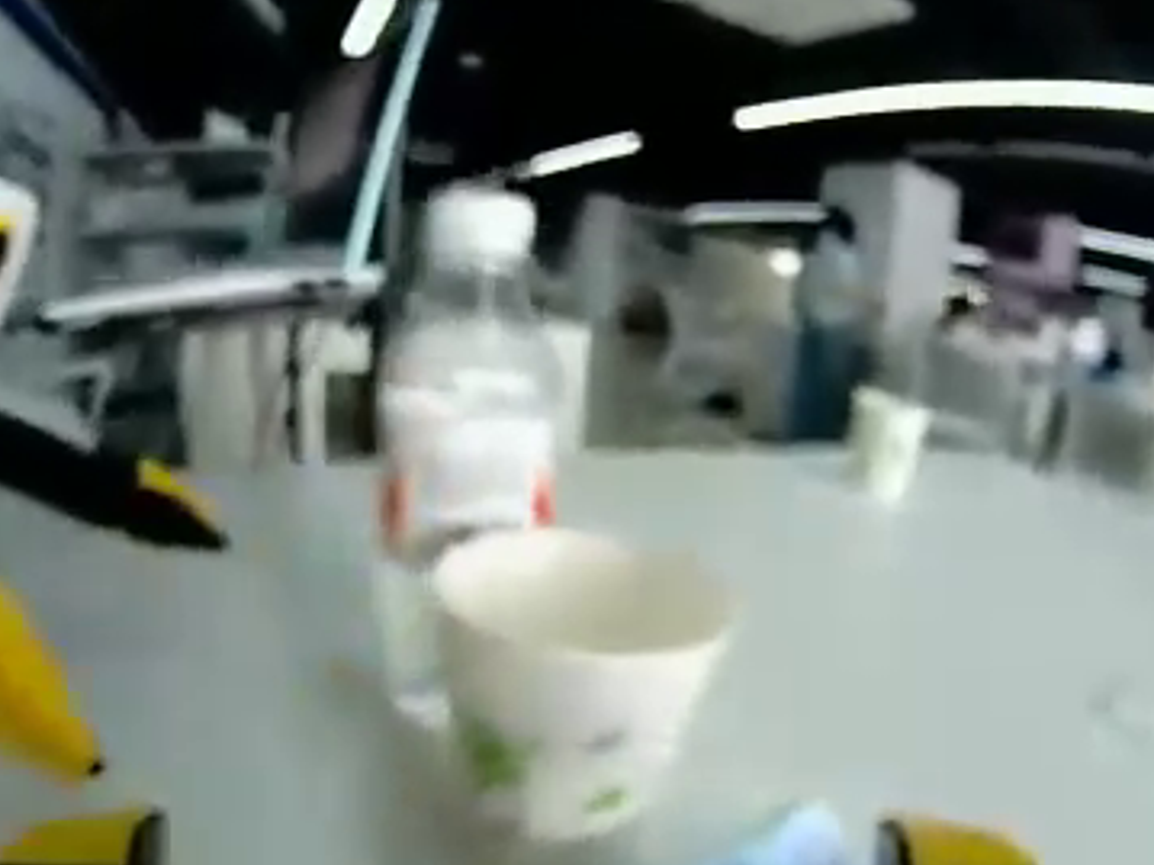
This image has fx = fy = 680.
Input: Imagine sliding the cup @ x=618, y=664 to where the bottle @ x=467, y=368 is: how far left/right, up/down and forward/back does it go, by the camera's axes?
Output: left 0.035 m, up 0.074 m and forward 0.054 m
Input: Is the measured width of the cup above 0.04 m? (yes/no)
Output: yes
